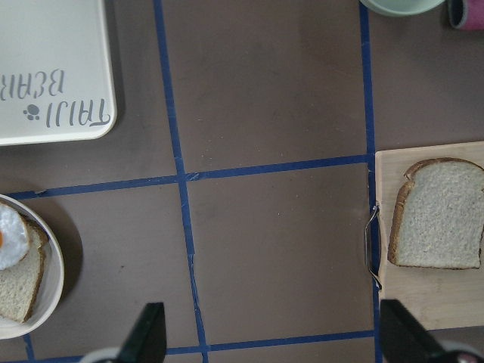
[request] In this shot, which object is closer to the gripper's fingertips, the plate seen at (53, 279) or the bread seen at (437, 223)?
[reply] the bread
[request] Taking the fried egg as reference, does the bread lie to the right or left of it in the picture?
[reply] right
